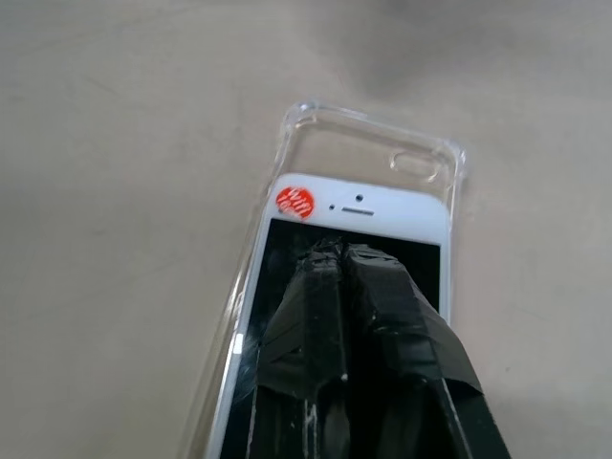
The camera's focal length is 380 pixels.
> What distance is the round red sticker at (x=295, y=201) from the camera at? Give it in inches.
4.8 in from the camera.
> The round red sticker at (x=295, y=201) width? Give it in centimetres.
Around 1.2 cm across.
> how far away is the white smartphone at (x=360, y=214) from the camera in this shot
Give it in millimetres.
The depth is 120 mm.
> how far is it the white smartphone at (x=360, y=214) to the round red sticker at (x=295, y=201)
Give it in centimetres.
Roughly 2.1 cm in a straight line.
